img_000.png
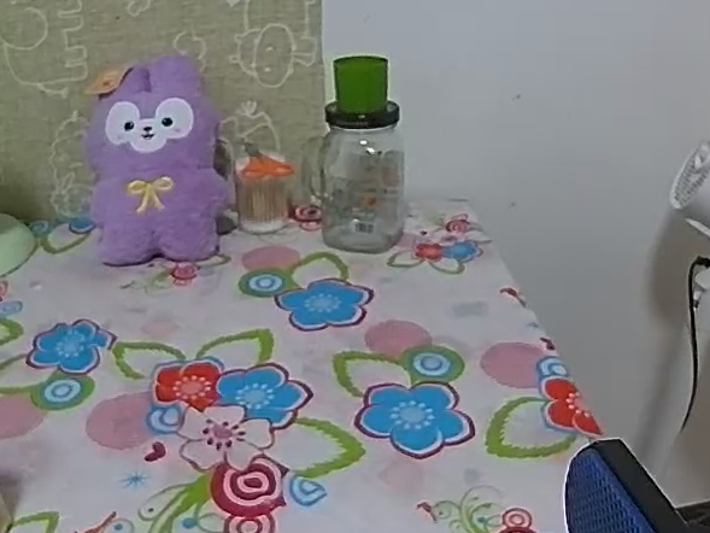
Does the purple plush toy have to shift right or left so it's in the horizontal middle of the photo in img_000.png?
right
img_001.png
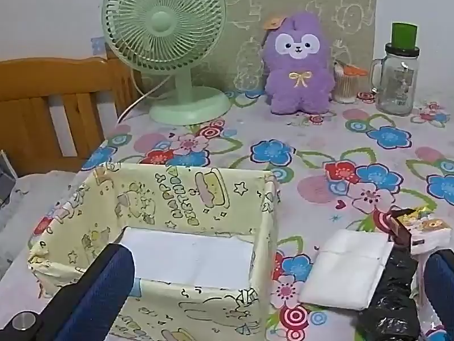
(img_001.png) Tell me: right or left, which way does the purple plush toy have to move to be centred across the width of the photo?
left
